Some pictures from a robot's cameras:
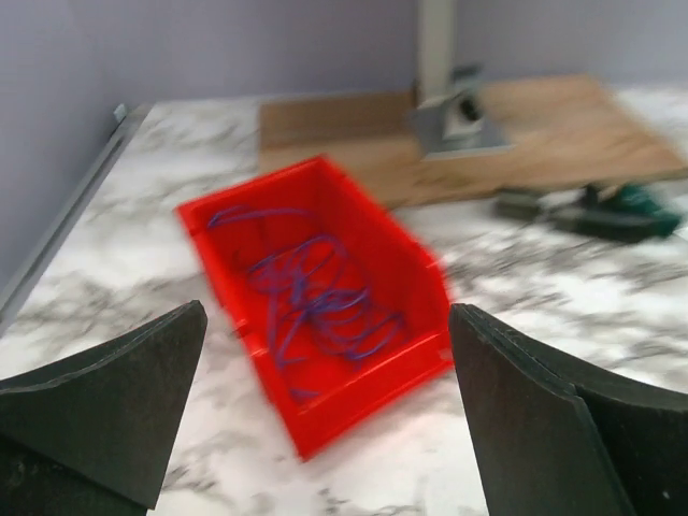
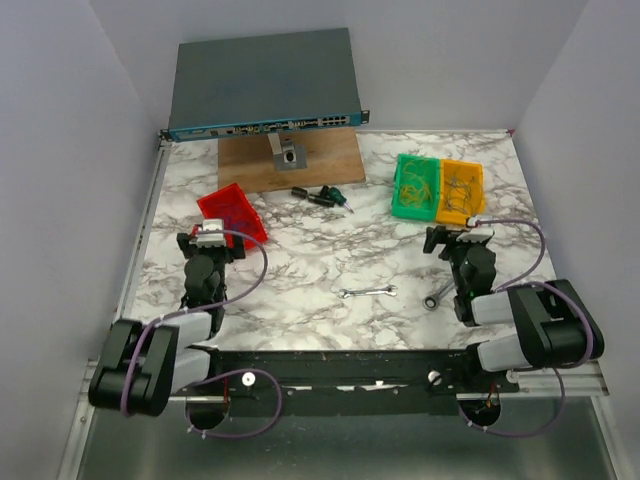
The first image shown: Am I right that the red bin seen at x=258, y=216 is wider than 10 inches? No
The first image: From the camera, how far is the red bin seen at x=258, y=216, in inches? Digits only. 13
